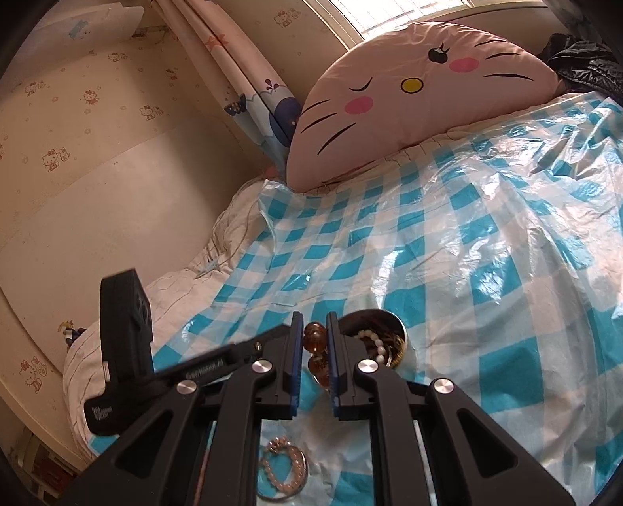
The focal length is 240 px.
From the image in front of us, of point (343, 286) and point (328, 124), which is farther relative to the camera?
point (328, 124)

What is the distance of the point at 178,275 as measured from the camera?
676mm

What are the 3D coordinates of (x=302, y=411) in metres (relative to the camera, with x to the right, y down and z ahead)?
(-0.011, 0.170, 0.222)

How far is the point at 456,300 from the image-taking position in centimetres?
22.0

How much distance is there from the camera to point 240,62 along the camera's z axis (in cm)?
75.8

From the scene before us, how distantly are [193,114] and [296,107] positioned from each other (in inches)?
23.03

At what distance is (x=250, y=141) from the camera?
3.928 feet

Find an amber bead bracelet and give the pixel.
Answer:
(315, 340)

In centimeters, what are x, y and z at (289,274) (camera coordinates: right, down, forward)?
(-4.6, 4.5, 51.3)

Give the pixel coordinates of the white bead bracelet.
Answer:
(373, 344)

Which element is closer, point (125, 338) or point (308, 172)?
point (125, 338)

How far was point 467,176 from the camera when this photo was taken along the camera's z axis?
403 mm

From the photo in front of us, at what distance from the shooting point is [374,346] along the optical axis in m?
0.214

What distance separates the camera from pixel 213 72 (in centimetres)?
77.6

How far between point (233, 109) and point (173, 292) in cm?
75.6

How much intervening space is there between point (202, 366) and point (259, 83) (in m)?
1.042

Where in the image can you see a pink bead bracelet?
[282,466]

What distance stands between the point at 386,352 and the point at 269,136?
901mm

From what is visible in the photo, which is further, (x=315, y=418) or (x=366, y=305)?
(x=366, y=305)

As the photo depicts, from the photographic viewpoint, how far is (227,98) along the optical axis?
0.826m
